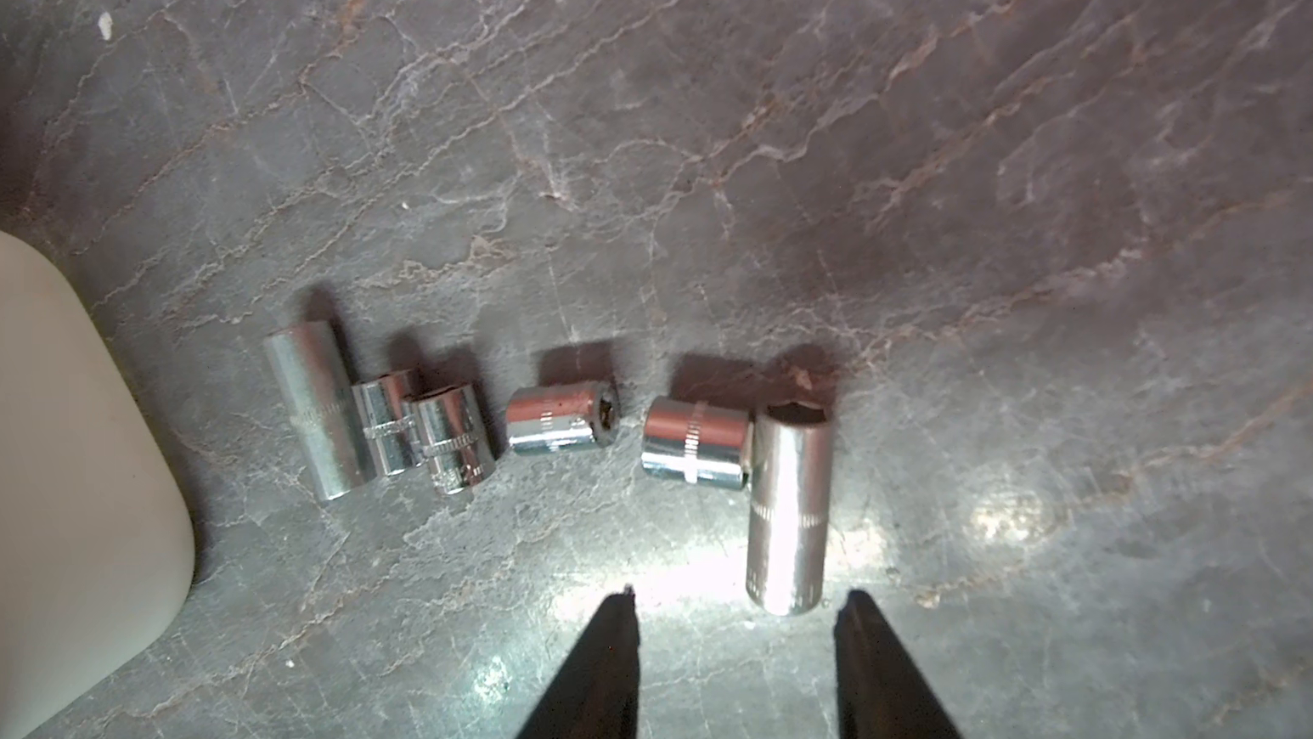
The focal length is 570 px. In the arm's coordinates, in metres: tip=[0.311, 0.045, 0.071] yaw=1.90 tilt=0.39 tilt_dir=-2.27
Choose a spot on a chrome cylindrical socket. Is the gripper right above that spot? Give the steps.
Chrome cylindrical socket: at (792, 428)
Going straight down, the gripper lands at: (771, 506)
Gap right in the image ≈ 0.004 m
Gap up in the image ≈ 0.019 m
Image right, in the arm's axes = (cos(yaw), sin(yaw)) = (cos(1.90), sin(1.90)) = (-0.323, 0.946)
Image up, in the arm's axes = (-sin(yaw), cos(yaw)) = (-0.946, -0.323)
Move = gap right × image right + gap up × image up = 0.004 × (-0.323, 0.946) + 0.019 × (-0.946, -0.323) = (-0.019, -0.002) m
Target = tip + move = (0.311, 0.045) + (-0.019, -0.002) = (0.292, 0.043) m
Distance to move = √((-0.019)² + (-0.002)²) = 0.019 m
Lined up (within 0.02 m)? 0.019 < 0.02, so yes
